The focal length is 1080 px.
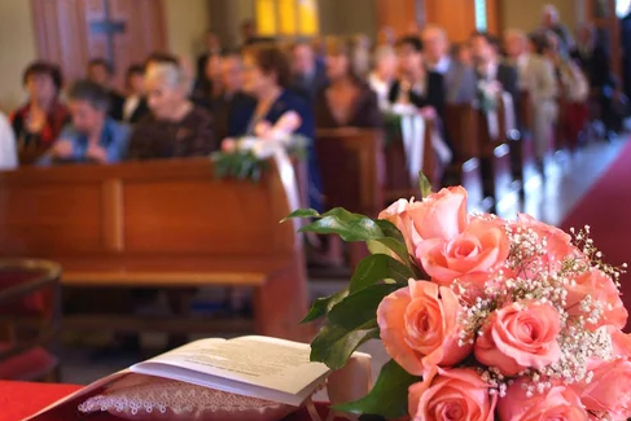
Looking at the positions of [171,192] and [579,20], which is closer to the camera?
[171,192]

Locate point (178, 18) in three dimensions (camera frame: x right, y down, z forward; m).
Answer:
(-1.69, -2.36, 13.32)

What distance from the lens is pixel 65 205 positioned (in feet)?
17.1

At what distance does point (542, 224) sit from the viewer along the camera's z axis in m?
1.29

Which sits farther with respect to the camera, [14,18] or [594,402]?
[14,18]

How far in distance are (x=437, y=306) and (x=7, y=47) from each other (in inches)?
383

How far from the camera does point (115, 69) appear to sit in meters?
12.1

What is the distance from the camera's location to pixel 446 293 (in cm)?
115

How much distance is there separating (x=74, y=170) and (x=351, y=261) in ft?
6.21

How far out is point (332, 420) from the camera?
1.47 m

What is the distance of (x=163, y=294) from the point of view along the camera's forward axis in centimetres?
641

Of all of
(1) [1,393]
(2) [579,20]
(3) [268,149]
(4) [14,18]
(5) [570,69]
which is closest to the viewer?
(1) [1,393]

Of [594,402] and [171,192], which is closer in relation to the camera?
[594,402]

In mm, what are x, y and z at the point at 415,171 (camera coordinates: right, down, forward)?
(658, -256, 7162)

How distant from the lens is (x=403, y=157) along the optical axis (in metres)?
7.38

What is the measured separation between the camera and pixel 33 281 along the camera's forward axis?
345 centimetres

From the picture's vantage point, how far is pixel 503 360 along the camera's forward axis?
1.13 metres

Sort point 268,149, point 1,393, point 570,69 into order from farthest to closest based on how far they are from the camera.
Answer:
point 570,69
point 268,149
point 1,393

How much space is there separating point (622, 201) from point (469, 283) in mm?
7962

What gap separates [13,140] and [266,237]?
6.05 feet

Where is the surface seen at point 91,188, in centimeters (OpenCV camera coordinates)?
(-107, -11, 518)

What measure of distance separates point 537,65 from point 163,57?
5.87 metres

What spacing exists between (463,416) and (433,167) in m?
6.42
